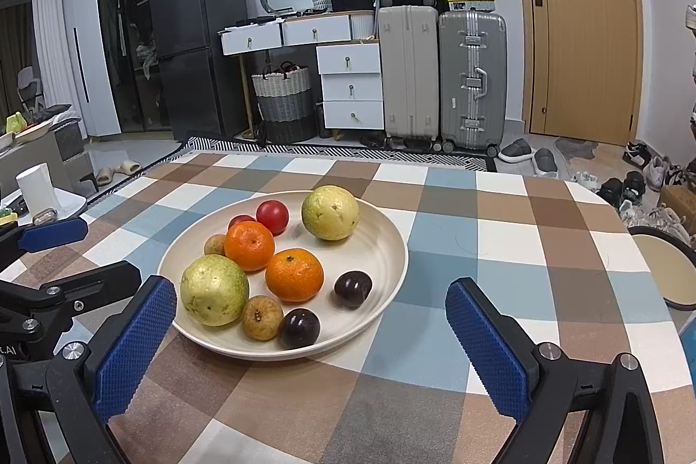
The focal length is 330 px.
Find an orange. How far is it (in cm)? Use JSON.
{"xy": [294, 273], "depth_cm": 23.5}
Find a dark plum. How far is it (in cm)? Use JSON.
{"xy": [353, 287], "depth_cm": 23.3}
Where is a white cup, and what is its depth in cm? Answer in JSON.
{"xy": [35, 183], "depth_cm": 61.3}
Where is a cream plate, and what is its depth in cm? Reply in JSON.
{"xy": [377, 249], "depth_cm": 29.2}
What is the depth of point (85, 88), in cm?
287.7
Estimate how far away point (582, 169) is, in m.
1.36
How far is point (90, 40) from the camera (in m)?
2.58
